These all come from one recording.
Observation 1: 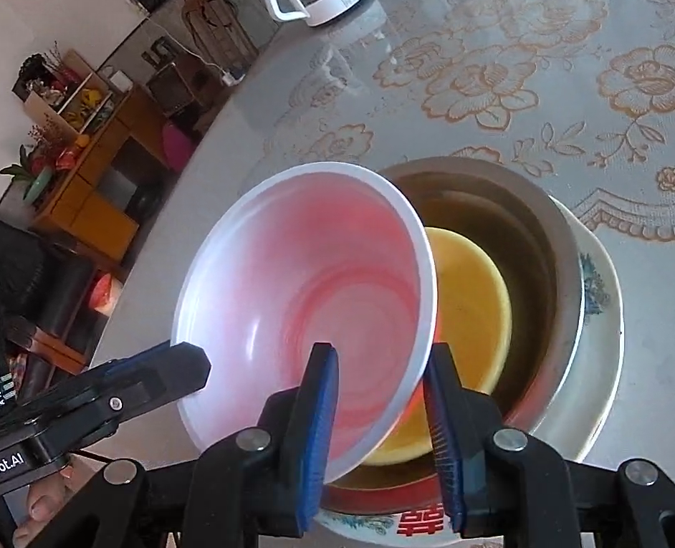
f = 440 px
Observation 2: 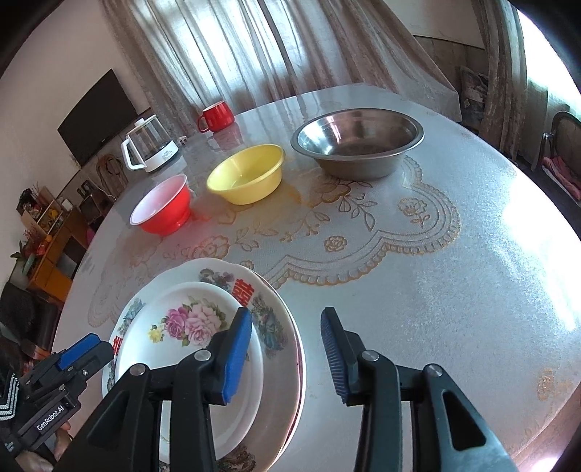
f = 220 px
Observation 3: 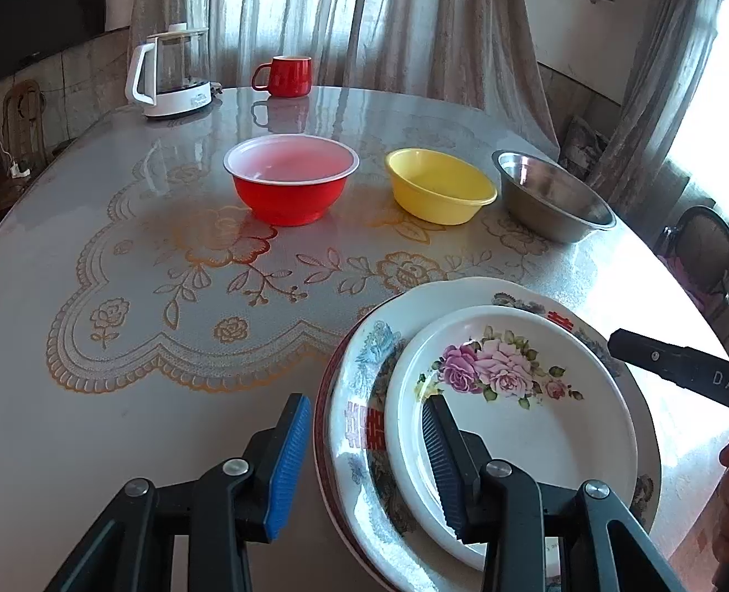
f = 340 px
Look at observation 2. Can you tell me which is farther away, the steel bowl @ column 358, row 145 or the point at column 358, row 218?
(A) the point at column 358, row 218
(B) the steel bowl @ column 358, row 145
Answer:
B
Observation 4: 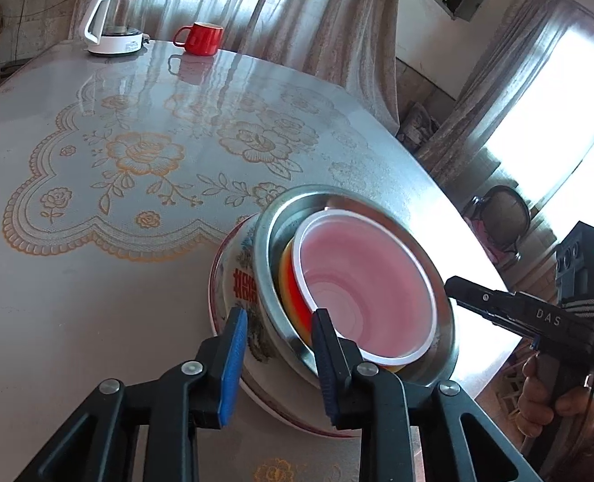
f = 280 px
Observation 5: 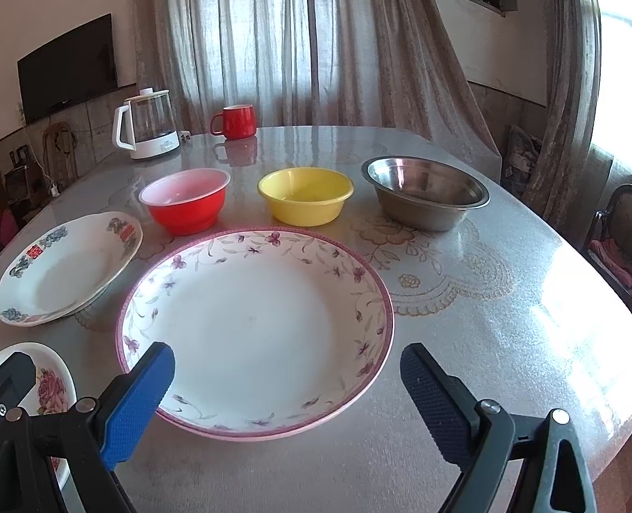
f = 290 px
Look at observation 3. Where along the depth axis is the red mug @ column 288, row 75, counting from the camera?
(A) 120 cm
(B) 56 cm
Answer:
B
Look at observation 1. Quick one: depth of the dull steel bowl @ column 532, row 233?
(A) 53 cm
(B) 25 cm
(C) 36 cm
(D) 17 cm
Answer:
D
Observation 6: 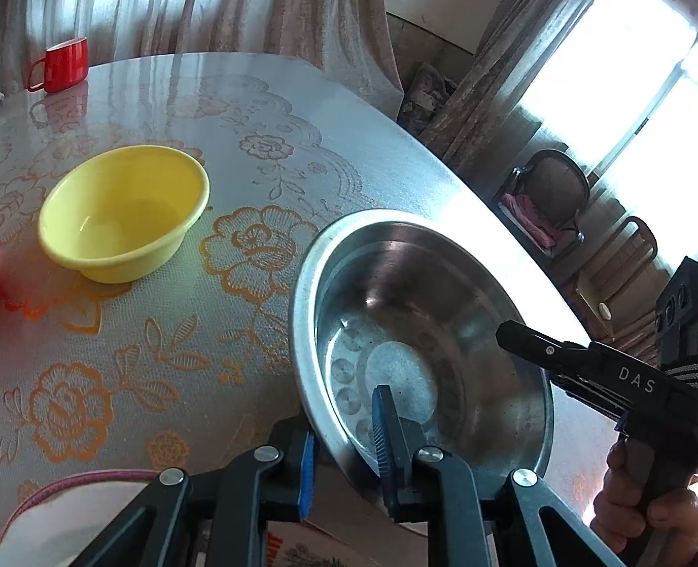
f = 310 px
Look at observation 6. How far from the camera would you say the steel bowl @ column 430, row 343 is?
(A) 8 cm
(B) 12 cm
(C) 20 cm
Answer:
C
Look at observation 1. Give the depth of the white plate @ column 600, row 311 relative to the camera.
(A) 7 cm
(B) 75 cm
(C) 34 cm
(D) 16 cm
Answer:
D
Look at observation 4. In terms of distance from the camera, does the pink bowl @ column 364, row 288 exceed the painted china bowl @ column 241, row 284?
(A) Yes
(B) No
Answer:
A
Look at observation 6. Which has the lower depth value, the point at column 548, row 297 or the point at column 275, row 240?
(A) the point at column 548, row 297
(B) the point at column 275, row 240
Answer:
B
